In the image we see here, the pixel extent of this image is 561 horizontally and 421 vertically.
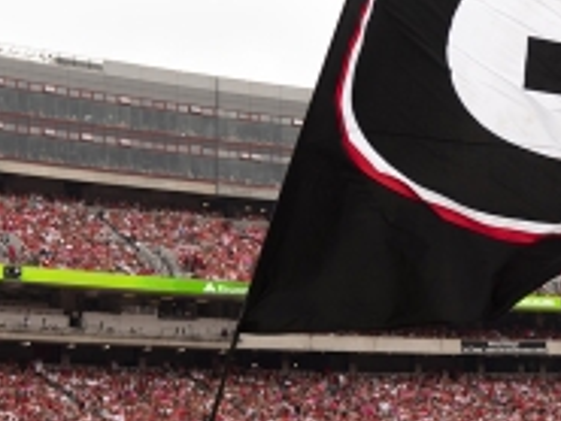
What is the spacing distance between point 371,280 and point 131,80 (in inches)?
2220

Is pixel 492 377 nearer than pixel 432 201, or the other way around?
pixel 432 201

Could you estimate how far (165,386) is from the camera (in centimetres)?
5332

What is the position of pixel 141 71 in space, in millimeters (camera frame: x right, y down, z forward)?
(-5846, -5924, 64709)

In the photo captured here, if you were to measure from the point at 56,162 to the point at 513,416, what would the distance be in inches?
811

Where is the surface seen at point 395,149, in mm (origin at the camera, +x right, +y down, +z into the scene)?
(607, -319, 7908)

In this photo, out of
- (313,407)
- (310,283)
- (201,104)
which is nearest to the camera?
(310,283)

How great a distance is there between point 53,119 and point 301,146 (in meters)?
54.3

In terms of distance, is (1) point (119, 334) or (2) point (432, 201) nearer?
(2) point (432, 201)

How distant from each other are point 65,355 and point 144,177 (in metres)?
10.7

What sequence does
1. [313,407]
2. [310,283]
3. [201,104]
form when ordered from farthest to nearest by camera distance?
[201,104], [313,407], [310,283]

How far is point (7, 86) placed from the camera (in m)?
60.2

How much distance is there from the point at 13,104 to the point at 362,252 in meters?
53.9

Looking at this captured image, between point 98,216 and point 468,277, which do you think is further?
point 98,216

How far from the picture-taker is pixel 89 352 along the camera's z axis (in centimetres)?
5548

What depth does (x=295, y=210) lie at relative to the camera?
760 centimetres

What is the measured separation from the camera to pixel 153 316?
189 feet

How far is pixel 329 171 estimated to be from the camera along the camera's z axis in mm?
7717

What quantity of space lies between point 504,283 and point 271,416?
43482 mm

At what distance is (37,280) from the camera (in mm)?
53296

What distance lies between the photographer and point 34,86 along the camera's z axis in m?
60.9

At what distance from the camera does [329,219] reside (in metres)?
7.70

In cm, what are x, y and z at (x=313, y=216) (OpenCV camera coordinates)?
(17, 3, 766)
